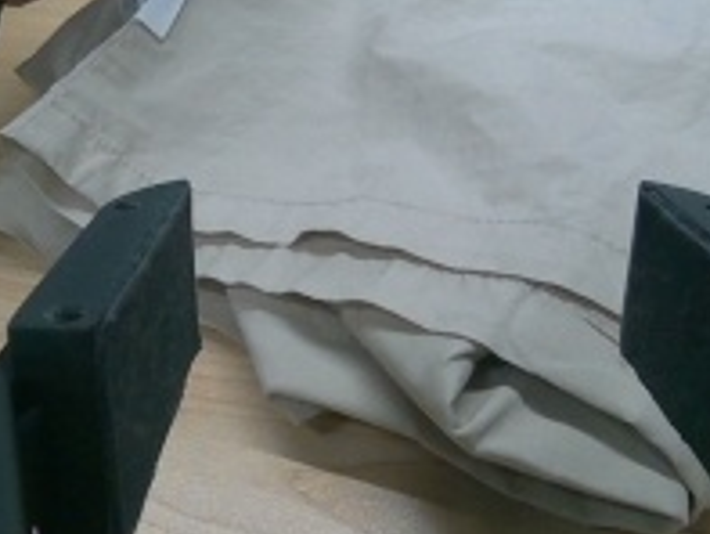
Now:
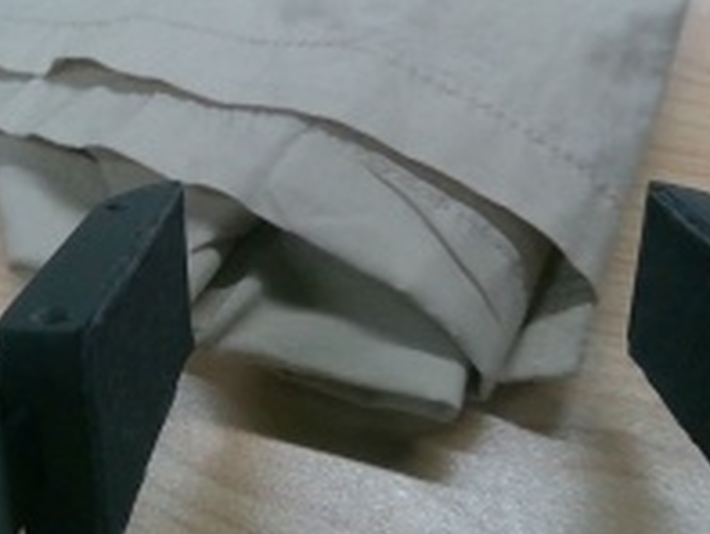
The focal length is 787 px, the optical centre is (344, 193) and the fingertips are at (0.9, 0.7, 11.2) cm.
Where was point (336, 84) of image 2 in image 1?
[552, 256]
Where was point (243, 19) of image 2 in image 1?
[454, 200]
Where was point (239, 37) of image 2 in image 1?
[456, 216]
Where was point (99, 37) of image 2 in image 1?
[331, 214]
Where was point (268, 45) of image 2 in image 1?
[483, 222]
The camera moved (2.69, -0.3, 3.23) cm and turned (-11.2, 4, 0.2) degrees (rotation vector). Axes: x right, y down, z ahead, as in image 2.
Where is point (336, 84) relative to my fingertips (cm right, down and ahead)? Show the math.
In image 1: (552, 256)
Lens distortion: small
Without the rotation = (552, 256) rotated by (11.2, -4, -0.2) degrees = (495, 101)
Shift in x = 495 − 336 = 159 px
Pixels from centre = 495 − 344 = 151 px
Depth = (focal length × move right − pixels from centre × move ahead) / shift = (787 × 2.69 − 151 × 3.23) / 159 = (2117.03 − 487.73) / 159 = 1629.3 / 159 = 10.2 cm
Right of the camera = (x − centre x) × depth / focal length = (336 − 344) × 10.2 / 787 = -0.1 cm
Down from the camera = (y − centre y) × depth / focal length = (84 − 193) × 10.2 / 787 = -1.4 cm
Offset = (right, down, depth) − fingertips = (-0.1, -1.4, 10.2) − (0.9, 0.7, 11.2) = (-1.0, -2.1, -1.0) cm
Between the fingers? no
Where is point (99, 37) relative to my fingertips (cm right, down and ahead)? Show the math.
In image 1: (331, 214)
Lens distortion: small
Without the rotation = (331, 214) rotated by (11.2, -4, -0.2) degrees = (275, 59)
Shift in x = 275 − 99 = 176 px
Pixels from centre = 275 − 344 = -69 px
Depth = (focal length × move right − pixels from centre × move ahead) / shift = (787 × 2.69 − (-69) × 3.23) / 176 = (2117.03 − (-222.87)) / 176 = 2339.9 / 176 = 13.3 cm
Right of the camera = (x − centre x) × depth / focal length = (99 − 344) × 13.3 / 787 = -4.1 cm
Down from the camera = (y − centre y) × depth / focal length = (37 − 193) × 13.3 / 787 = -2.6 cm
Offset = (right, down, depth) − fingertips = (-4.1, -2.6, 13.3) − (0.9, 0.7, 11.2) = (-5.0, -3.3, 2.1) cm
Between the fingers? no
